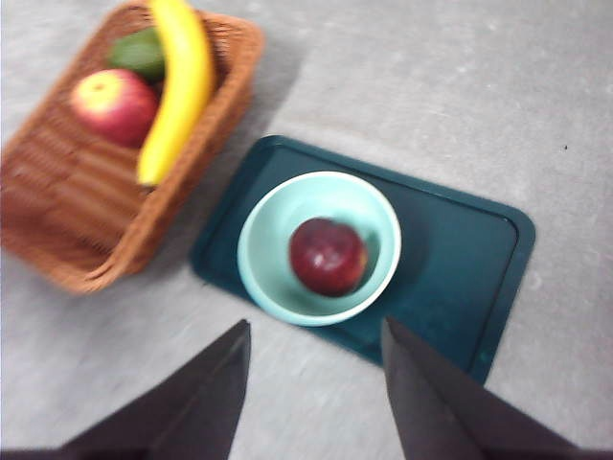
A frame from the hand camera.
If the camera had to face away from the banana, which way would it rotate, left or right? right
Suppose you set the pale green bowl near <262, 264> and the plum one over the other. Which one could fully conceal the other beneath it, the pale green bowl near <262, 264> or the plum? the pale green bowl
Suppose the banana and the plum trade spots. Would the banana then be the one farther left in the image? no
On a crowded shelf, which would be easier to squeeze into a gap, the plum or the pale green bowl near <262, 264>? the plum
